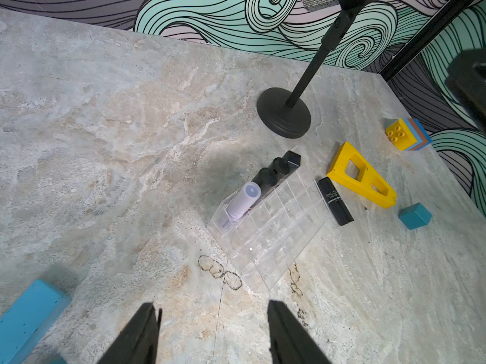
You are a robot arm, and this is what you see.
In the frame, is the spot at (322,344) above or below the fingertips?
Below.
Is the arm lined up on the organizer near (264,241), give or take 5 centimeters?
No.
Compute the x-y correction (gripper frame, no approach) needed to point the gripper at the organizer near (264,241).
6.9 centimeters to the right, 9.6 centimeters down.
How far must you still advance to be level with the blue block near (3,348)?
About 3.0 centimeters.
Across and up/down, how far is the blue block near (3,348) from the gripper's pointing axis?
15.8 centimeters to the left, 8.2 centimeters down.
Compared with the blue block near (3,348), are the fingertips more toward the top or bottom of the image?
Top.
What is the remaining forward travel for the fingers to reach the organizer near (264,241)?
About 16.4 centimeters.
